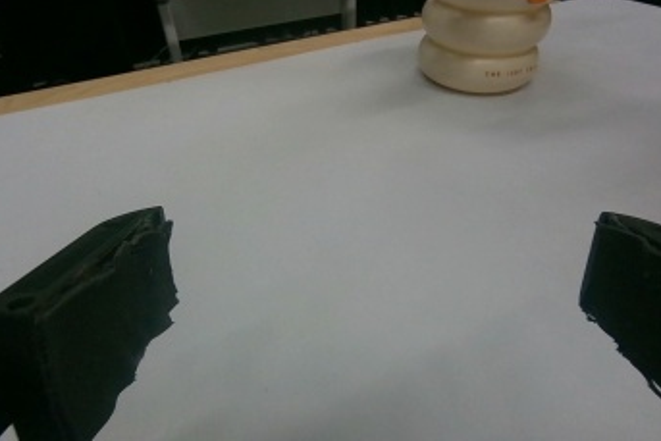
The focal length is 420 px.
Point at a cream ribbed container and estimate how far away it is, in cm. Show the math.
Position in the image: (486, 14)
Endpoints: (424, 36), (542, 36)
Apparent size = 542 - 424 = 118 px
Physical size ≈ 9.1 cm
Depth = focal length * physical size / apparent size = 420 * 9.1 / 118 = 32.4 cm
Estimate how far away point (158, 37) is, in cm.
161.8
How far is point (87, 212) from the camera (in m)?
0.24
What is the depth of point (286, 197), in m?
0.25
